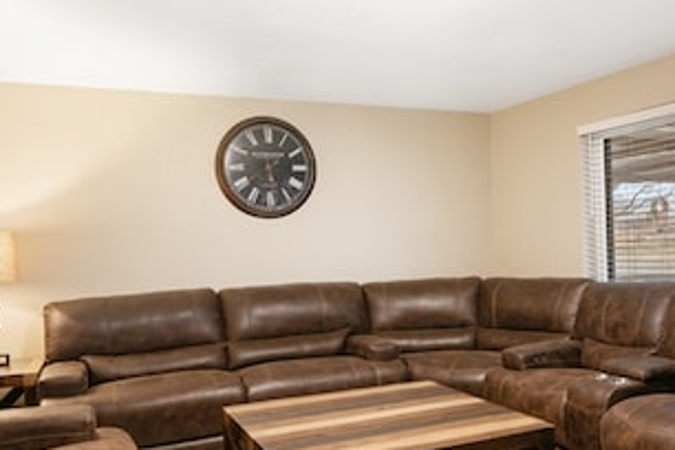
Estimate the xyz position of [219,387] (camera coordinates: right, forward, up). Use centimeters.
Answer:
(-66, 388, -95)

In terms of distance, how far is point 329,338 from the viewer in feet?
15.3

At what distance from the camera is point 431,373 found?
4.07 metres

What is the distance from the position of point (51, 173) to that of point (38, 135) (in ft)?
0.81

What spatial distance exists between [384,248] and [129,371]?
2148 mm

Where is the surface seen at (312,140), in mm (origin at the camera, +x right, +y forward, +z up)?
(-161, 5127, 640)

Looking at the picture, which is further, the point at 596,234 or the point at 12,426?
the point at 596,234

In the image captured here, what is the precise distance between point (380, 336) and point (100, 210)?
209cm

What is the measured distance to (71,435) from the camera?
2.84 m

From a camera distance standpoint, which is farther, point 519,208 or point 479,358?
point 519,208

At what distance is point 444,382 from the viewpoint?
13.1ft

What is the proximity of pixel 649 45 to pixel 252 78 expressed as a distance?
247 centimetres

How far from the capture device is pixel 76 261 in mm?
4626

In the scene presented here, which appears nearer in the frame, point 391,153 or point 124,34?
point 124,34

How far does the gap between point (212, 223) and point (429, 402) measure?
246 centimetres

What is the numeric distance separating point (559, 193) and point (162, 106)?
9.54 ft

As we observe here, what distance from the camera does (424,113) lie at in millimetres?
5448

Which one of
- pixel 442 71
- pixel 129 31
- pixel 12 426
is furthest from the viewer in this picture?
pixel 442 71

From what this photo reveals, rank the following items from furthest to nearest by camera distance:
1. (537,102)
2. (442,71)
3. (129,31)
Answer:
(537,102)
(442,71)
(129,31)

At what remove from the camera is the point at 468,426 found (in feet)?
8.46

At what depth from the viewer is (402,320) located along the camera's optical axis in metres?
4.89

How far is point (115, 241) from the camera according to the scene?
185 inches

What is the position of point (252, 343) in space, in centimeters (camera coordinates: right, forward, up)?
(-55, 454, -81)
